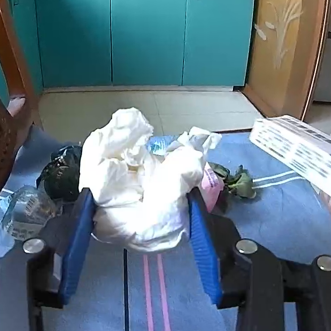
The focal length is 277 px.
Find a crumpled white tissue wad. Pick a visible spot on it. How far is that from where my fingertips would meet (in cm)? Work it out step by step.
Where the fingertips would meet: at (138, 198), depth ≈ 13.1 cm
Crumpled white tissue wad: at (139, 191), depth ≈ 11.2 cm
Ahead = object depth − fingertip depth = 11.2 − 13.1 = -1.9 cm
Right of the fingertips ≈ 0.1 cm
Down from the fingertips ≈ -0.8 cm
Straight-line distance = √(ahead² + right² + down²) = √((-1.9)² + 0.1² + (-0.8)²) = 2.1 cm
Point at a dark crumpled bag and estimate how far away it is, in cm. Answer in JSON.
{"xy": [60, 174], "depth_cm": 30.0}
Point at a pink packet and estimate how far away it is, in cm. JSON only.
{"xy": [212, 184], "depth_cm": 27.4}
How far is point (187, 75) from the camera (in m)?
1.614
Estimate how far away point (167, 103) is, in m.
1.528
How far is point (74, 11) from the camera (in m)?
1.367
